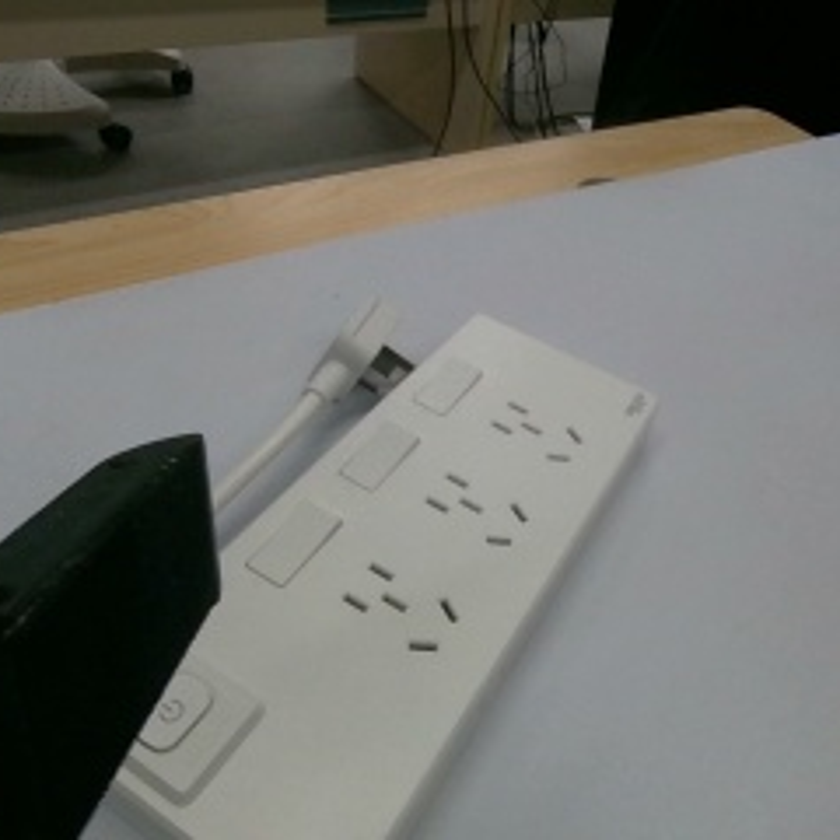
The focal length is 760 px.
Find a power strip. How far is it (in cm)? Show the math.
Position in the image: (390, 572)
Edges: (253, 524), (497, 674)
Size in the image = √((497 - 253)² + (674 - 524)²) = 286 px
Actual size ≈ 8.5 cm
Depth = focal length · actual size / size in the image = 760 · 8.5 / 286 = 22.6 cm
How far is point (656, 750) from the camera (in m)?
0.223
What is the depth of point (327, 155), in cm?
178.9
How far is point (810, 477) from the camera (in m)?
0.313
